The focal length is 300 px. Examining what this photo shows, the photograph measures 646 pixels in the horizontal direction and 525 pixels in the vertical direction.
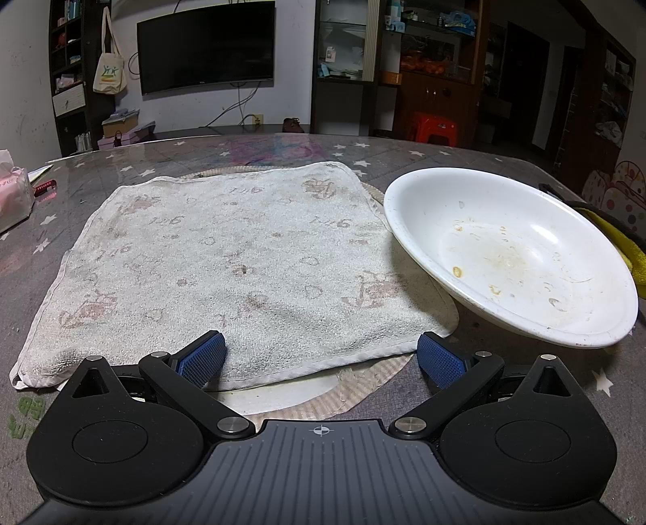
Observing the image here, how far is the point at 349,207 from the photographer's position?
280 millimetres

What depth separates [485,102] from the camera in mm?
3230

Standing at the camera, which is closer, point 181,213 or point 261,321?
point 261,321

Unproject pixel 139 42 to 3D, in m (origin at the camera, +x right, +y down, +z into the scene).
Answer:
(-1.337, -1.643, 1.450)

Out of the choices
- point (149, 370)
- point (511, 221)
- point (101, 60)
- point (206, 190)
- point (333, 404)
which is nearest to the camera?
point (149, 370)

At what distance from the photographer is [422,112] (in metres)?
1.965

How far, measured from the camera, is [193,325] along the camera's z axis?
0.529ft

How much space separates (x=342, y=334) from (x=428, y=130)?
2047mm

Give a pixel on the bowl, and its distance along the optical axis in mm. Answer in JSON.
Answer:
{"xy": [513, 259], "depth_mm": 219}

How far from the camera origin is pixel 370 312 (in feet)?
0.573

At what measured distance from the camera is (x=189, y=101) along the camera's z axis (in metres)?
1.868

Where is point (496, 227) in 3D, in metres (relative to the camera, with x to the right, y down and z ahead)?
(0.170, -0.037, 0.257)

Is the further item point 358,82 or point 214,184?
point 358,82

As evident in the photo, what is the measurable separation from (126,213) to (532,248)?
1.309 ft

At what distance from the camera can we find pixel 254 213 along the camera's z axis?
26.5 centimetres

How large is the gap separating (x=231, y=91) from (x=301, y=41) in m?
0.623

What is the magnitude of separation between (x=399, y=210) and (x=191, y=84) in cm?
225.7

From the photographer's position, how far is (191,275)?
0.195 m
